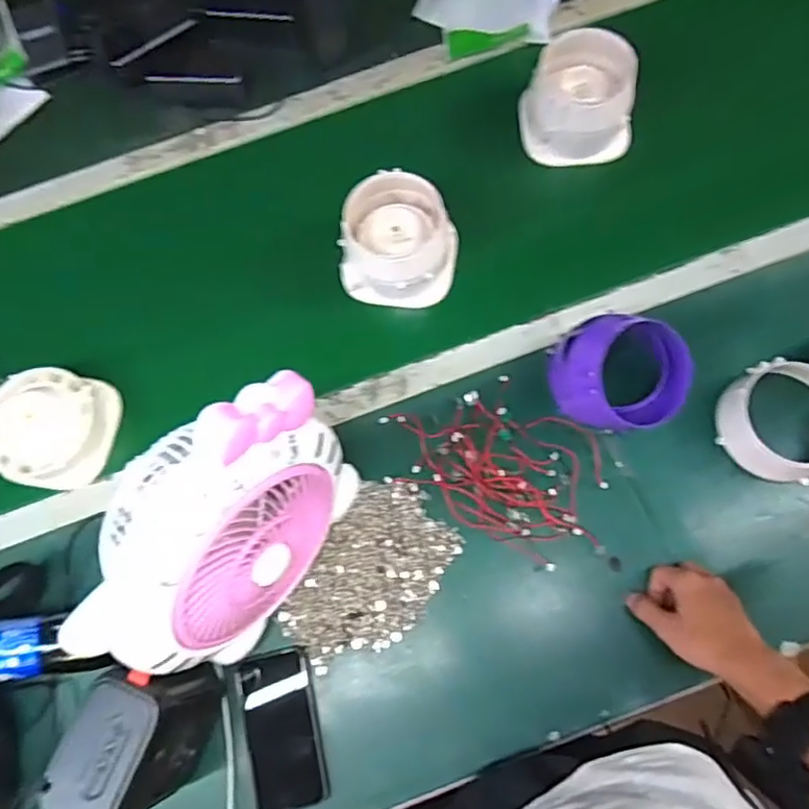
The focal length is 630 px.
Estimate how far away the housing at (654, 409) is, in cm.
70.8
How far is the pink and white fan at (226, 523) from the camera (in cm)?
60.1
